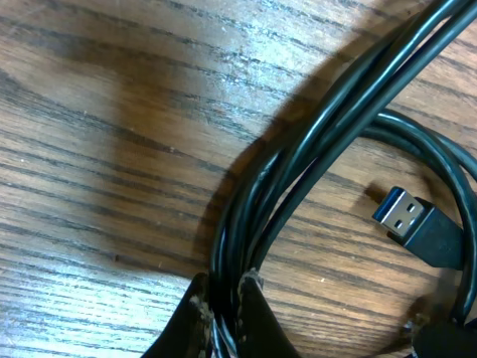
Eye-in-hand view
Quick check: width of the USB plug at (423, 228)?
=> 16 mm
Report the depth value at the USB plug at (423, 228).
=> 103 mm
